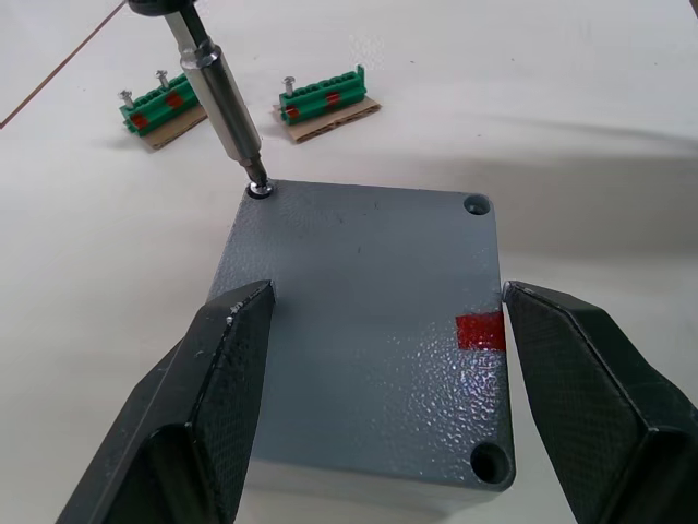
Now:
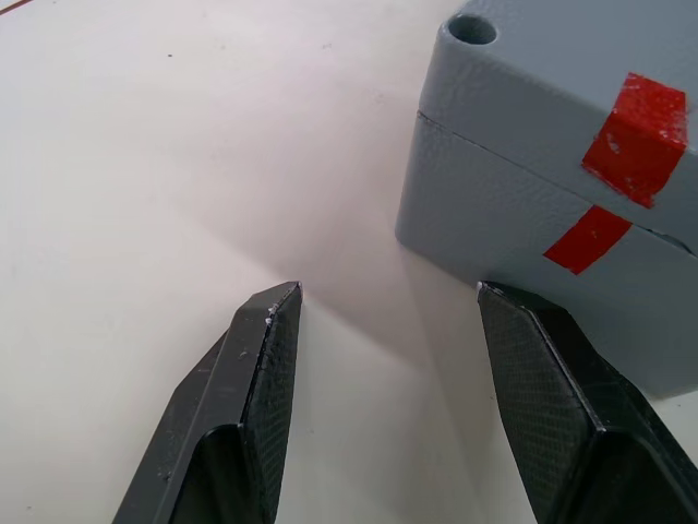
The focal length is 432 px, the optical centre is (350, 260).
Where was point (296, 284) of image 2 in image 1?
on the gripper
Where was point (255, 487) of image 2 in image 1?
on the gripper
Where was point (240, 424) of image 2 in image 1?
on the gripper
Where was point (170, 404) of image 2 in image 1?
on the gripper
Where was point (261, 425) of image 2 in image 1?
on the gripper
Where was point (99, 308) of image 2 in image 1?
out of view
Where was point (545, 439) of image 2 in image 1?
on the gripper
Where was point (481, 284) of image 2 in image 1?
on the gripper
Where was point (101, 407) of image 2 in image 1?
out of view
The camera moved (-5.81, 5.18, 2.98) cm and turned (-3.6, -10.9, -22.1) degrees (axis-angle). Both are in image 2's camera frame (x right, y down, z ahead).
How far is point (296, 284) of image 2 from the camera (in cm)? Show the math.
In image 1: it moves with the camera, so can't triangulate
Depth by eye: about 9.0 cm
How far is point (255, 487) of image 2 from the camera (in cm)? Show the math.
In image 1: it moves with the camera, so can't triangulate
Depth by eye: about 6.1 cm
